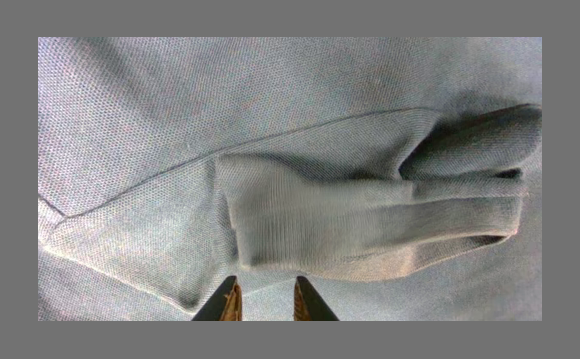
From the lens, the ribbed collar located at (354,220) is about 5 inches away.
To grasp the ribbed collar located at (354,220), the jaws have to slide right.
